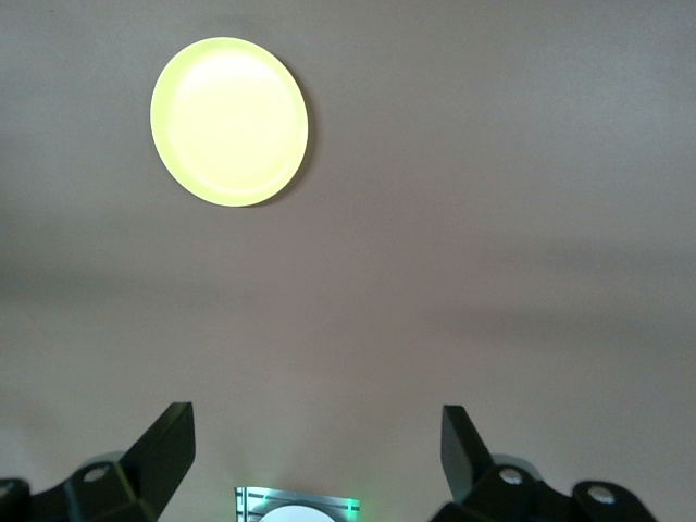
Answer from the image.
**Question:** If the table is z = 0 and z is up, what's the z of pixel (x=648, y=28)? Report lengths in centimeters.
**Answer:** Its height is 0.0 cm.

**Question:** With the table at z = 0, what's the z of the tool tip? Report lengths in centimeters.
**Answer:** I'd estimate 37.0 cm.

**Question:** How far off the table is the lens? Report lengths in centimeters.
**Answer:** The camera is at 50.8 cm.

